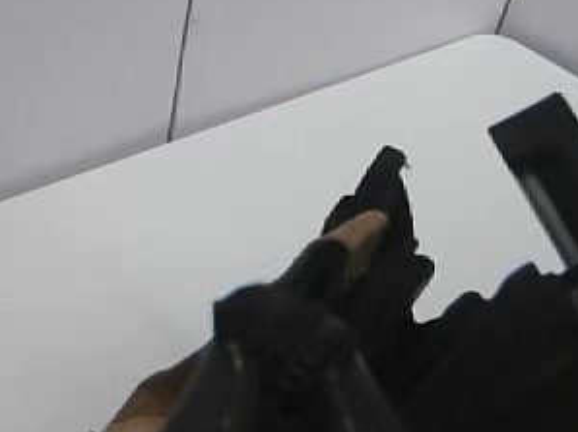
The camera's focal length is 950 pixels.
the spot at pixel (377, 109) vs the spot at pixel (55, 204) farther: the spot at pixel (377, 109)
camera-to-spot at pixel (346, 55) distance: 714mm
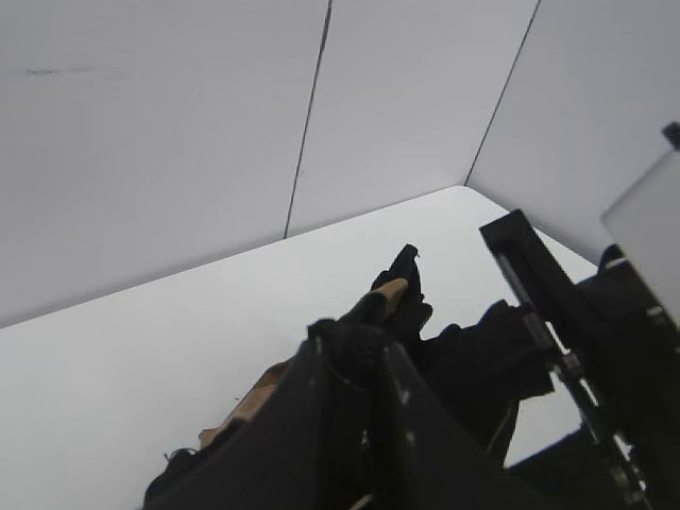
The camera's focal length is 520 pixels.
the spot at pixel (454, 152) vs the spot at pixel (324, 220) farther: the spot at pixel (454, 152)
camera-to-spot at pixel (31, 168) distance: 404mm
